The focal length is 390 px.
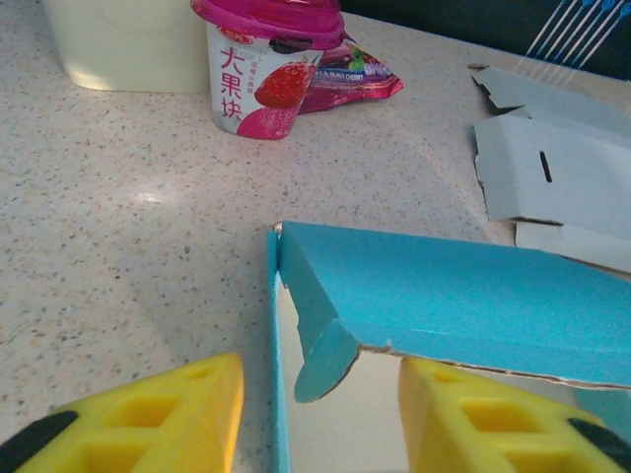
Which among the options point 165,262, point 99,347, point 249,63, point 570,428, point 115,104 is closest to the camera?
point 570,428

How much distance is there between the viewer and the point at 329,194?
0.972ft

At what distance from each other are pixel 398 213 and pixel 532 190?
0.128 metres

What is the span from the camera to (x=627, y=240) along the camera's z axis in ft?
1.059

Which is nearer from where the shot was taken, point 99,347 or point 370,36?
point 99,347

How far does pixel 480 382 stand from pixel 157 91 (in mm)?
324

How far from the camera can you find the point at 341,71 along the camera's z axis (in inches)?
13.82

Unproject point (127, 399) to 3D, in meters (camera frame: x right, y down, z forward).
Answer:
(-0.034, 0.030, 0.069)

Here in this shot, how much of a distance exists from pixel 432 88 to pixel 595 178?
0.643 feet

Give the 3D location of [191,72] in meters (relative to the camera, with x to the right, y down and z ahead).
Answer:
(-0.100, -0.132, 0.309)

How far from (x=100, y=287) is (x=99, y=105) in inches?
6.28

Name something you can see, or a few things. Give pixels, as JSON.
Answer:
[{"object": "blue paper box", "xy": [463, 306]}]

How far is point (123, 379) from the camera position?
7.21 inches

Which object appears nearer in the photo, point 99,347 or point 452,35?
point 99,347

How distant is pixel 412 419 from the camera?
83 mm

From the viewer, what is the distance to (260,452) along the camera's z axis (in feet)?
0.588

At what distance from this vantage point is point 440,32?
0.585 m

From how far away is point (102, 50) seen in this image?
27.5 centimetres
